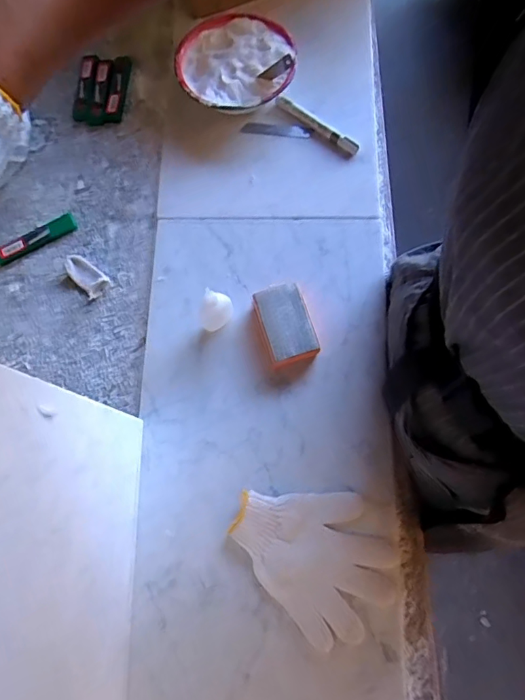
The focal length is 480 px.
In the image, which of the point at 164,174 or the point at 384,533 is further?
the point at 164,174

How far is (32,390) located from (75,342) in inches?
10.97

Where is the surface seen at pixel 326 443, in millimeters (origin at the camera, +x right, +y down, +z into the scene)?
(76, 110, 573)

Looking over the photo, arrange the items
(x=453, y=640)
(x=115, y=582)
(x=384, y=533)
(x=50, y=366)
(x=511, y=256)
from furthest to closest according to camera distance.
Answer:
(x=453, y=640) > (x=50, y=366) > (x=384, y=533) > (x=115, y=582) > (x=511, y=256)

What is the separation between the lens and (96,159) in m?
0.705

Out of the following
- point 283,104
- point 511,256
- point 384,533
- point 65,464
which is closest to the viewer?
point 511,256

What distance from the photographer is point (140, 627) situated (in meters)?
0.528

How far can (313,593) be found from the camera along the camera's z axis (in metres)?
0.528

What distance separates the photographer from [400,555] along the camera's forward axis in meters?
0.543

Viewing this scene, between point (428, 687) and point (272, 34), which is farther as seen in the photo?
point (272, 34)

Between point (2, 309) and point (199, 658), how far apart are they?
19.51 inches

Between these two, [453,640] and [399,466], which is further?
[453,640]

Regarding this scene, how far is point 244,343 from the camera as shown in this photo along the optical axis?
614 millimetres

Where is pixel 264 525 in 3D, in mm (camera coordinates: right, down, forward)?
(2, 195, 539)

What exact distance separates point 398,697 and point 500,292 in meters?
0.469

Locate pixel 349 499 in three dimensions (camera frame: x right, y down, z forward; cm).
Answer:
(9.9, 17.1, 55.3)

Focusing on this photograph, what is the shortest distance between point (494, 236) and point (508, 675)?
4.645ft

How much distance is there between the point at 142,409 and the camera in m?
0.600

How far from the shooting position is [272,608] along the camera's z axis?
52.9 centimetres

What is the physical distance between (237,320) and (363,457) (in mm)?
229

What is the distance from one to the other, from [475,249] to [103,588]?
435 mm

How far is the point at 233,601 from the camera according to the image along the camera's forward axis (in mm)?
533

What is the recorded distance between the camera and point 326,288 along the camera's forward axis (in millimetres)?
624
